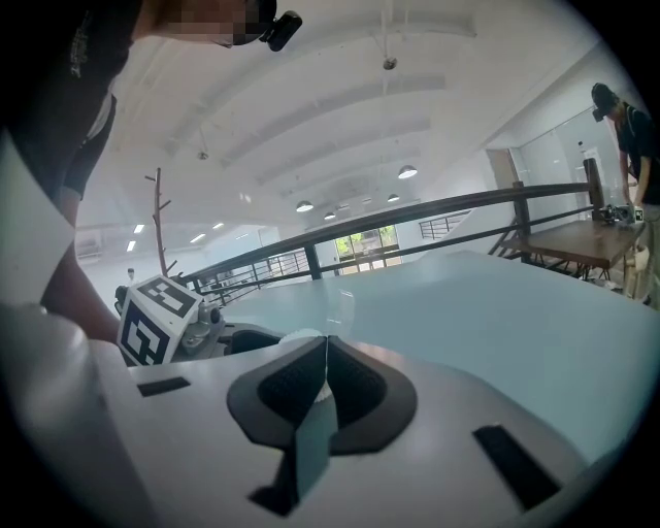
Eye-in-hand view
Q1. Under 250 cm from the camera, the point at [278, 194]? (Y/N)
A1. N.

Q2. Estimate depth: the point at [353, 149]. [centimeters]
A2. The camera is 371 cm from the point at [353, 149].

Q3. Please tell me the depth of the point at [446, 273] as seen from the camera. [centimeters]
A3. 44 cm.

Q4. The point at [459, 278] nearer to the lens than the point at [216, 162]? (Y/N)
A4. Y.

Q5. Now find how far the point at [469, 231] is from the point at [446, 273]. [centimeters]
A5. roughly 213 cm

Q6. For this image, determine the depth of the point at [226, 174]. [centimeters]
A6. Roughly 337 cm.

